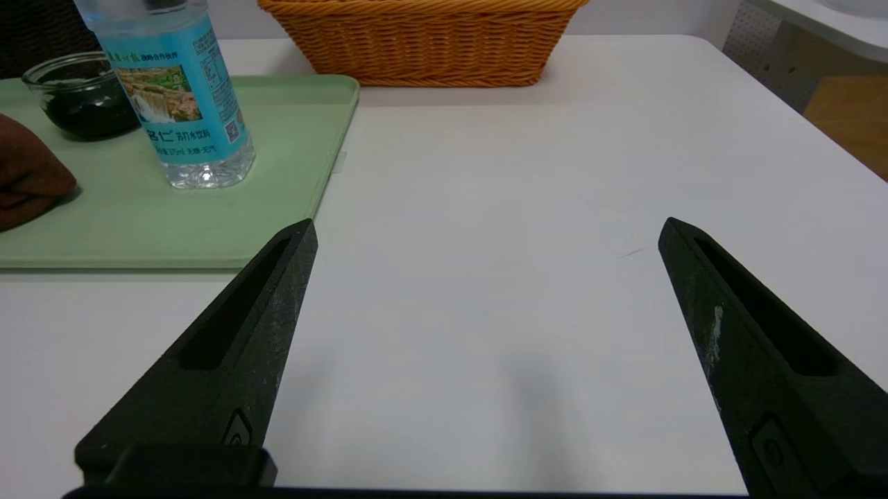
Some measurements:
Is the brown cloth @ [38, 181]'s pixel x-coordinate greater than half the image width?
no
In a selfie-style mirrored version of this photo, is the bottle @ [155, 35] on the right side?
yes
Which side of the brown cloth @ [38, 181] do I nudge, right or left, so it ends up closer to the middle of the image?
left
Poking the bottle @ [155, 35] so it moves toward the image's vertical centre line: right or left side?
left
